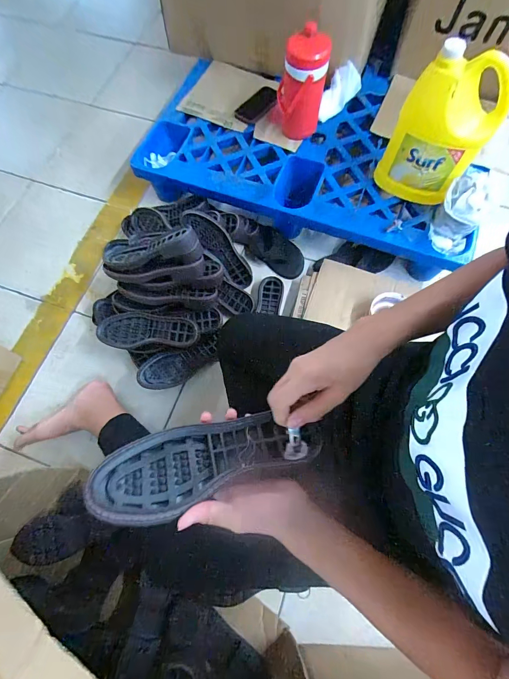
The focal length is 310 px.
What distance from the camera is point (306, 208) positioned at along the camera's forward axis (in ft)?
2.846

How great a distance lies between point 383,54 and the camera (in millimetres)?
1057

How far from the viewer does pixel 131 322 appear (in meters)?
0.790

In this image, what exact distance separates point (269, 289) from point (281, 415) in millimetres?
639

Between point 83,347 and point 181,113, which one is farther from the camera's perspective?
point 181,113

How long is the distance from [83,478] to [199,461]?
55.0cm

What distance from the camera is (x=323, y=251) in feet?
3.282

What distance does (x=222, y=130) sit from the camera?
39.49 inches

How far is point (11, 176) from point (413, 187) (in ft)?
4.303

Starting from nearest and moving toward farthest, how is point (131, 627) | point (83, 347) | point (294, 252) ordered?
1. point (131, 627)
2. point (83, 347)
3. point (294, 252)

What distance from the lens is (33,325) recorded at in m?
0.914

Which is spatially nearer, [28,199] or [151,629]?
[151,629]

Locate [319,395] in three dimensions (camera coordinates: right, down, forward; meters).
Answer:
(0.068, 0.059, 0.326)

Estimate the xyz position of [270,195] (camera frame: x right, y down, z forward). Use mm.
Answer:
(47, -422, 947)

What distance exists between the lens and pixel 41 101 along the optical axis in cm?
125.4

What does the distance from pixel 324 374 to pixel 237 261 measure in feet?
2.103

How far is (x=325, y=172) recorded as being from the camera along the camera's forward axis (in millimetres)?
949

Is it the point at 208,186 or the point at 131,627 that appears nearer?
the point at 131,627

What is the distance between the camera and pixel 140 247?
31.13 inches

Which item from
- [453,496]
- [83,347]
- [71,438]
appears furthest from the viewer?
[83,347]

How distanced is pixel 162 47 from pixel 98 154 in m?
0.498

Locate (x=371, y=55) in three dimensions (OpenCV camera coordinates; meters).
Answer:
(0.373, -0.901, 1.050)

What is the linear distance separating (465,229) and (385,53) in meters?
0.682
